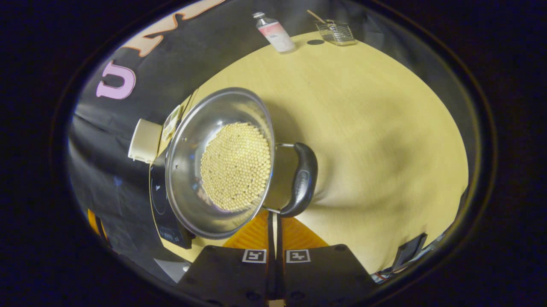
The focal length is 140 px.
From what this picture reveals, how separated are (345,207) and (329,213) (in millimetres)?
23

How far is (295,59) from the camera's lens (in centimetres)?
25.2

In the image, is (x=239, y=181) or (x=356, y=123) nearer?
(x=356, y=123)

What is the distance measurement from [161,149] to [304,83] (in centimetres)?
62.2

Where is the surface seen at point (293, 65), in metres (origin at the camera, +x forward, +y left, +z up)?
(0.249, -0.045, 0.241)

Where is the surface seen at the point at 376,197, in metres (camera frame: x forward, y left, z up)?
(0.129, -0.128, -0.057)

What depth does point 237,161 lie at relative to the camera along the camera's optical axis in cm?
23.1

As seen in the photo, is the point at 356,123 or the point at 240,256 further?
the point at 356,123

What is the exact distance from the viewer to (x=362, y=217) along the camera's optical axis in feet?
0.426

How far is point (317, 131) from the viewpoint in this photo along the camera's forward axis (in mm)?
187

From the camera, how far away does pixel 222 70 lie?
15.85 inches

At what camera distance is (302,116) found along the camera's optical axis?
0.670ft

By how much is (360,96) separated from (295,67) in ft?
0.551

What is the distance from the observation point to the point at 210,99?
218 millimetres

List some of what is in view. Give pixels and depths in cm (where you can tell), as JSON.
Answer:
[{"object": "bottle", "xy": [274, 33]}, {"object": "cooktop", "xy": [160, 200]}, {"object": "pot", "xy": [220, 164], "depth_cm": 24.8}]

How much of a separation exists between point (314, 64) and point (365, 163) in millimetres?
253

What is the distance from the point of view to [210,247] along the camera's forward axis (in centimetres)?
6.1

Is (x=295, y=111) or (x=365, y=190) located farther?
(x=295, y=111)
